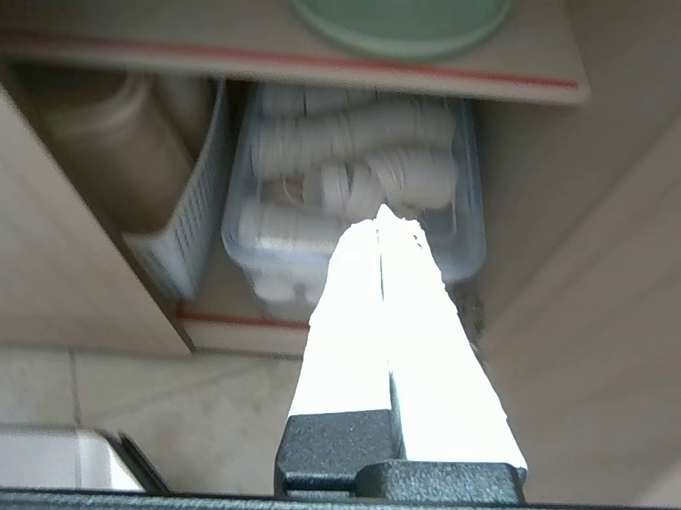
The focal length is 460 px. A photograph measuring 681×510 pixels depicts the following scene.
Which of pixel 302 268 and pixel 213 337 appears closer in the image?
pixel 302 268

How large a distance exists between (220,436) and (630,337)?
0.591 meters

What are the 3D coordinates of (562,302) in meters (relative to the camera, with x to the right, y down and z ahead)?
(0.200, 0.043, 0.408)

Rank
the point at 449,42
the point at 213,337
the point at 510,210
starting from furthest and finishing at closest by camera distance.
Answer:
the point at 213,337
the point at 510,210
the point at 449,42

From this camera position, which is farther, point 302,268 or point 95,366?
point 95,366

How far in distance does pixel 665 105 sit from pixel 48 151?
0.416 metres

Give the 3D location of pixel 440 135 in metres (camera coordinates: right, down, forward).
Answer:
(0.140, -0.167, 0.638)

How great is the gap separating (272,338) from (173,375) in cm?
19.2

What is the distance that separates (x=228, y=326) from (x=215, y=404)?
14.7 cm

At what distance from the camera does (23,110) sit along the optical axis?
288 mm

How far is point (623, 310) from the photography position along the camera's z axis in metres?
0.327

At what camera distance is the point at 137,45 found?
1.240ft

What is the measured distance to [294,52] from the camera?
0.379 meters

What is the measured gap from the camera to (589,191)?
1.238 feet

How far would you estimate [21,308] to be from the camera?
571mm

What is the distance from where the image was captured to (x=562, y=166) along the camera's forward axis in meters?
0.422

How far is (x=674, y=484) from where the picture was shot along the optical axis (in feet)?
0.912

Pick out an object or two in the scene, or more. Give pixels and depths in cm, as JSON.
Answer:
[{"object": "open door panel", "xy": [652, 284], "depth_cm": 29.8}, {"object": "white slatted basket", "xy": [187, 227], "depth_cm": 61.9}]
